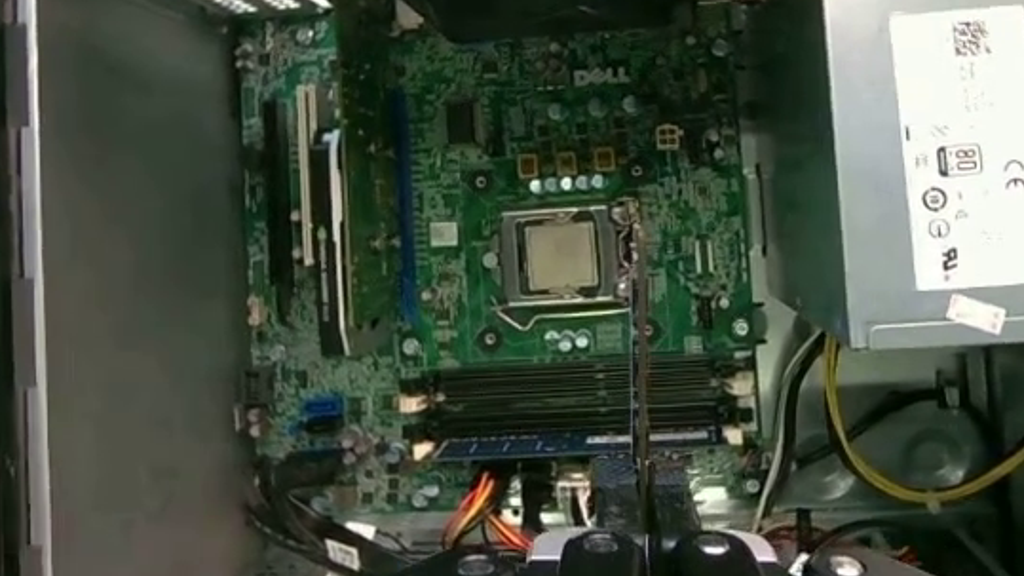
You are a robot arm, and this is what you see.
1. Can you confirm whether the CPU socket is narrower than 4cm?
No.
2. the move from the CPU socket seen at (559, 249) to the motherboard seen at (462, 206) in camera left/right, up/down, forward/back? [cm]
4.7 to the left, 2.0 up, 1.0 forward
